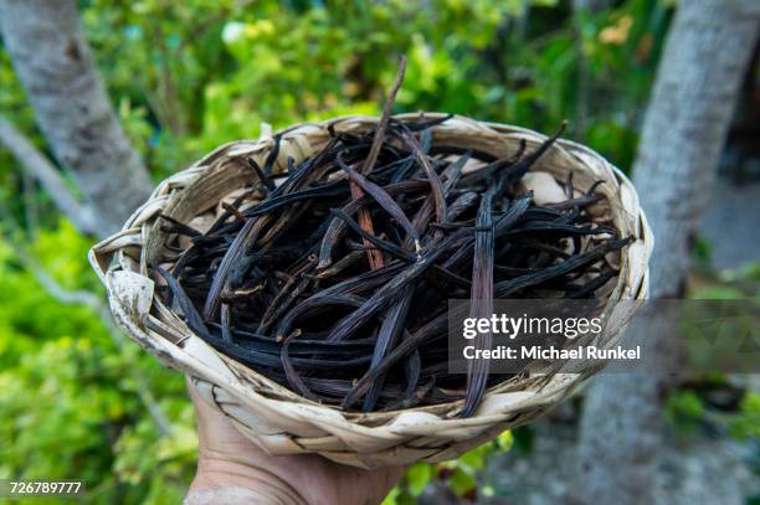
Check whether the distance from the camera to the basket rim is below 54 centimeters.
yes
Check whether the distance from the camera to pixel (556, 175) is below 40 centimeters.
no
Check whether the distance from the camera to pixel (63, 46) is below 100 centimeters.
yes
